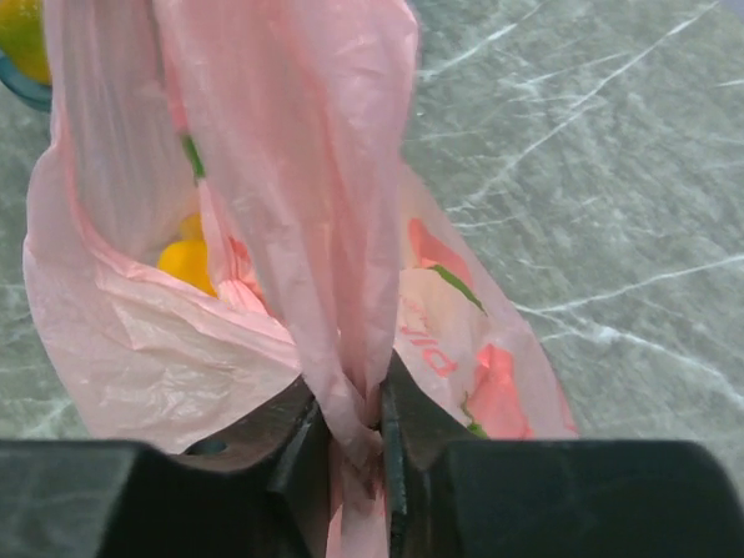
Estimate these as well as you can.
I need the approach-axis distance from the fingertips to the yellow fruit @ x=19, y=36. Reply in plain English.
In the pointing direction, the distance still to close between the jaws and the yellow fruit @ x=19, y=36 is 0.243 metres.
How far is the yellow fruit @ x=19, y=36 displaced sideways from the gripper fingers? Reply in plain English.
Taken left-right from the claw, the yellow fruit @ x=19, y=36 is located 0.225 metres left.
